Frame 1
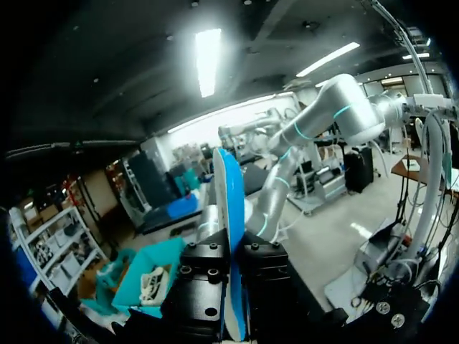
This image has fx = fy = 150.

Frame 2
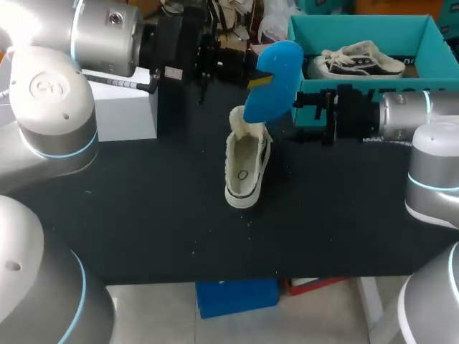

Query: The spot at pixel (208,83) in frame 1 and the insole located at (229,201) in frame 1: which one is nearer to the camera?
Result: the insole located at (229,201) in frame 1
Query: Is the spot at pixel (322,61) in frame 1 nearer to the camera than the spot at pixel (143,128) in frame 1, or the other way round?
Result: the spot at pixel (322,61) in frame 1
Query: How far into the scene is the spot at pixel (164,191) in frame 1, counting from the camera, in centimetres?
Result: 169cm
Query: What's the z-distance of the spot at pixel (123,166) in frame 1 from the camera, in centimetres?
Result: 336cm
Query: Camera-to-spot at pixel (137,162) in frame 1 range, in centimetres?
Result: 159cm
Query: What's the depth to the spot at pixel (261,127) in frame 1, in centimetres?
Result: 131cm
